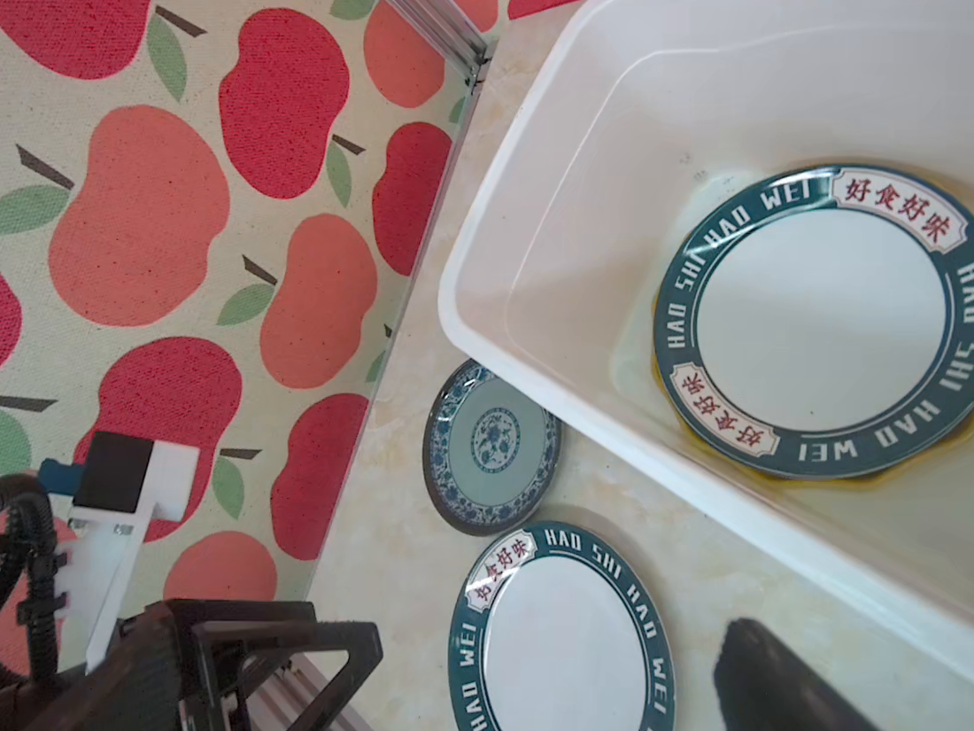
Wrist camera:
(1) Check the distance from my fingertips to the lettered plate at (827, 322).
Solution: 34.6 cm.
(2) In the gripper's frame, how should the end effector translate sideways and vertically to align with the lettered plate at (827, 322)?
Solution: Right 23.0 cm; down 7.4 cm.
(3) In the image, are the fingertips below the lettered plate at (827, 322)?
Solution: Yes.
